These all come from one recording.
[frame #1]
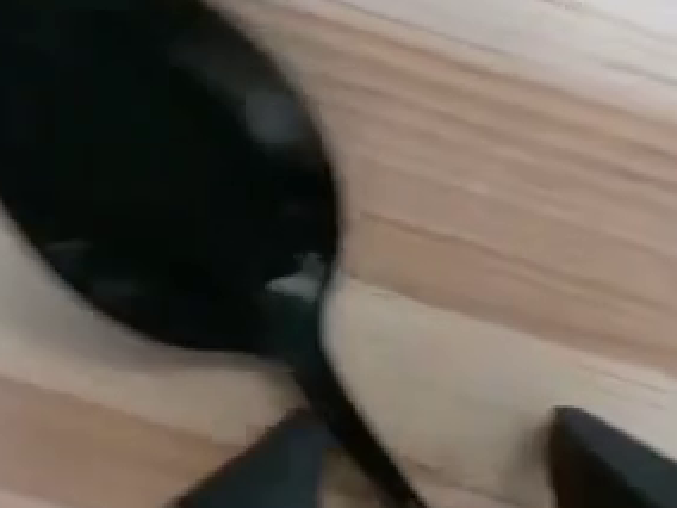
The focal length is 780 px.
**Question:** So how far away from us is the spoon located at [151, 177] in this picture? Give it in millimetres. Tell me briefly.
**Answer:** About 100 millimetres from the camera.

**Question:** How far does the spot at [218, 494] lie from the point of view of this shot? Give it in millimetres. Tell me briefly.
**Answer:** Close to 75 millimetres.

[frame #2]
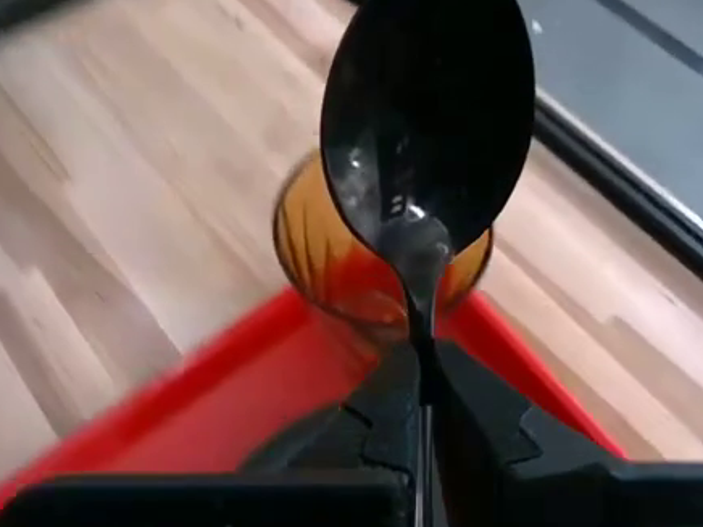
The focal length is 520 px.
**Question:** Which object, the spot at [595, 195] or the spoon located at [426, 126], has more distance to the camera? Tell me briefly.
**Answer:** Farther: the spot at [595, 195]

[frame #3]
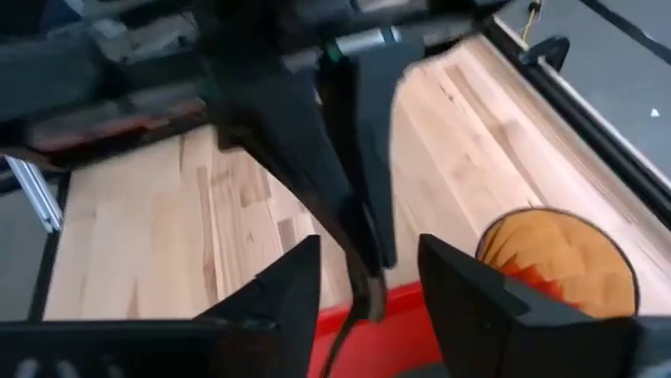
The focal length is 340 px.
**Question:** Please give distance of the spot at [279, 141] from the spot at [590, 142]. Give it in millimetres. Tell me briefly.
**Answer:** About 468 millimetres, straight-line.

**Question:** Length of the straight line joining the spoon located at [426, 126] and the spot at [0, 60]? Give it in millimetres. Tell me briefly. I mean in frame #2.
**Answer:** Roughly 489 millimetres.

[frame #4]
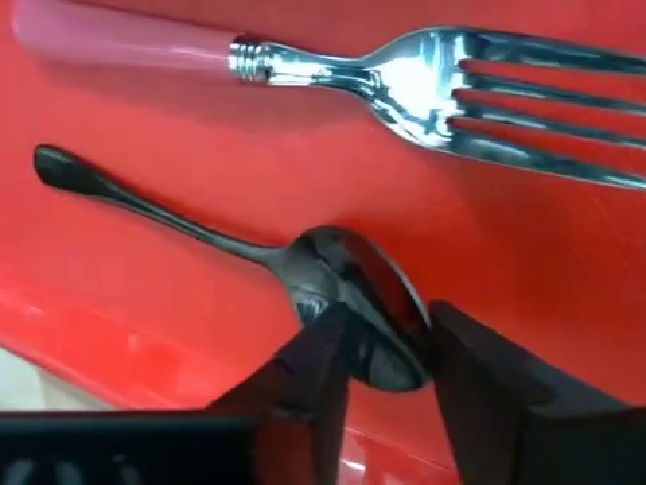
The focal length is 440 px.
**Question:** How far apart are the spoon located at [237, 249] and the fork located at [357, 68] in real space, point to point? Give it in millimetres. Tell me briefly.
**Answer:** Somewhere around 70 millimetres.

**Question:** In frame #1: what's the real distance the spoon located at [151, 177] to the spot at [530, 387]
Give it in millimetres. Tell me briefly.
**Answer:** Best guess: 58 millimetres.

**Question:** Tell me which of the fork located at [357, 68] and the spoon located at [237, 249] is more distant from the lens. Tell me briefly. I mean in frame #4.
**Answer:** Probably the spoon.

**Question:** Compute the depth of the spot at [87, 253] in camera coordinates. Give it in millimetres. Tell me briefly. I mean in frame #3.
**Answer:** It's about 469 millimetres away.

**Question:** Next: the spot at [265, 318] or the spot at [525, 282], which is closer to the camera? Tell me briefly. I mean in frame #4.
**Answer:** The spot at [525, 282], by the look of it.

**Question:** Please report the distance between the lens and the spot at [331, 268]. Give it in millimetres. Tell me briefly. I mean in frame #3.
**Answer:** The camera is 402 millimetres from the spot at [331, 268].

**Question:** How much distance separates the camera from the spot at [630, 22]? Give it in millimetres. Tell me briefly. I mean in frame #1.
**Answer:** The spot at [630, 22] sits about 102 millimetres away.

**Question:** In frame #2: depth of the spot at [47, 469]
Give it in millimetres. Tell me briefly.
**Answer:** Close to 311 millimetres.

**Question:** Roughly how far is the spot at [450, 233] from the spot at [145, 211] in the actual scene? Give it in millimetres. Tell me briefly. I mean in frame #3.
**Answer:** It comes to 423 millimetres.

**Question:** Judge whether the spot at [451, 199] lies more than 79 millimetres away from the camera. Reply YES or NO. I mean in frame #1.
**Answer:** YES.

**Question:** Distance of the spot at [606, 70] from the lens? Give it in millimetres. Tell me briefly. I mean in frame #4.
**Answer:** The depth is 89 millimetres.

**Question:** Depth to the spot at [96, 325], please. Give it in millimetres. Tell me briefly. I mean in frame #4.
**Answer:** Approximately 200 millimetres.

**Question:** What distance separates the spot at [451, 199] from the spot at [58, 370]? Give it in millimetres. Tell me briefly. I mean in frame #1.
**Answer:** I get 58 millimetres.

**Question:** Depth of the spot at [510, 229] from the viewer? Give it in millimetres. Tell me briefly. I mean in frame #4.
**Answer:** The depth is 108 millimetres.

